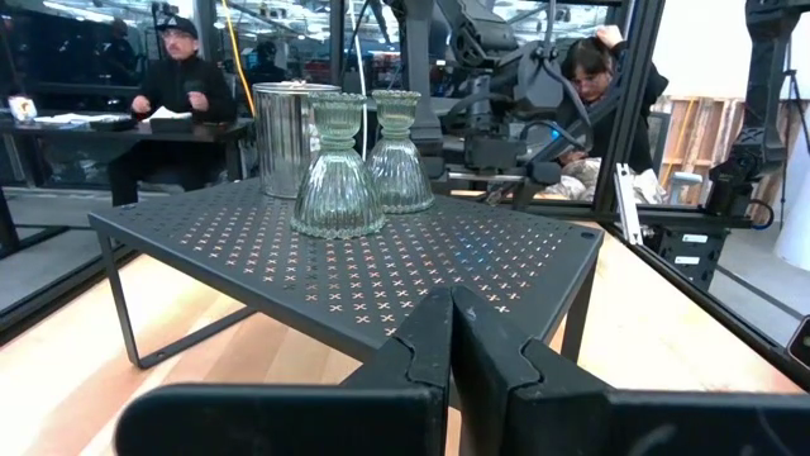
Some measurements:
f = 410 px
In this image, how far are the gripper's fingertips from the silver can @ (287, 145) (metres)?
Looks like 0.276 m.
